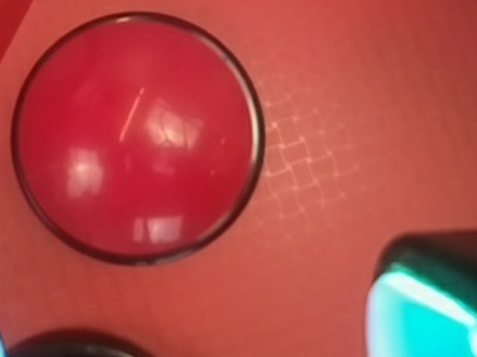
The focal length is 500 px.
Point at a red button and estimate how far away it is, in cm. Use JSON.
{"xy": [137, 127], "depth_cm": 14.7}
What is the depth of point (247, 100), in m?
0.153
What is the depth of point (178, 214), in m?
0.151
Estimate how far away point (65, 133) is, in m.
0.146
